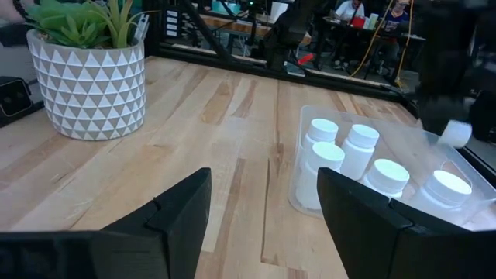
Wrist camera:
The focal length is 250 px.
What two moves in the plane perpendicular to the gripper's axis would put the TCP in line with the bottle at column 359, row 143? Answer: Shift 13.3 cm to the right and 6.5 cm down.
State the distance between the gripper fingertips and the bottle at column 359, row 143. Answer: Estimated at 25.2 cm.
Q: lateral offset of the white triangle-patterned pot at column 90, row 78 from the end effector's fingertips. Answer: Maybe 19.9 cm to the left.
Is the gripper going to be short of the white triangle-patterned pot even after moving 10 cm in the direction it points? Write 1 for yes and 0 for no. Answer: 1
